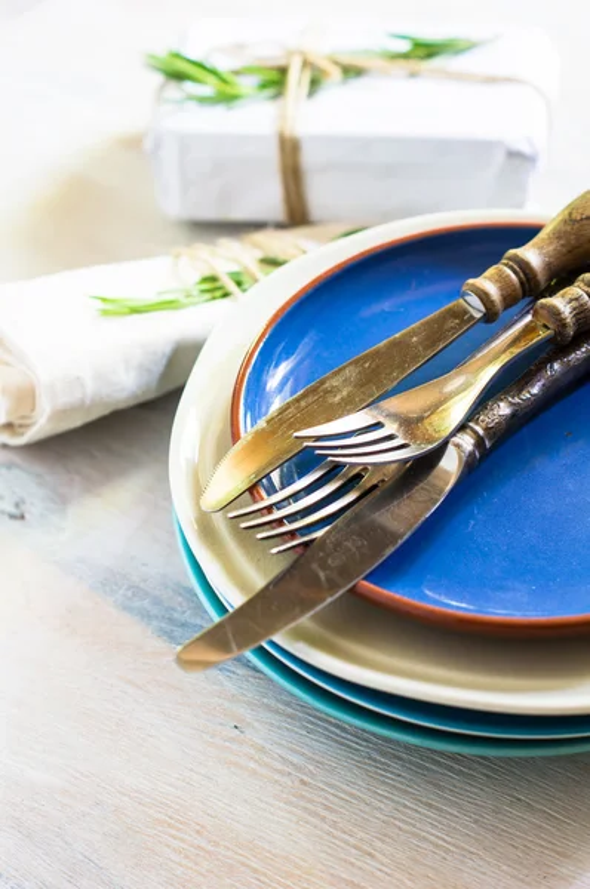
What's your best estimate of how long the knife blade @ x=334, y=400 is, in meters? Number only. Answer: 0.11
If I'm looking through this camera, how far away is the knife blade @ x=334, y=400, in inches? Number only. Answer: 20
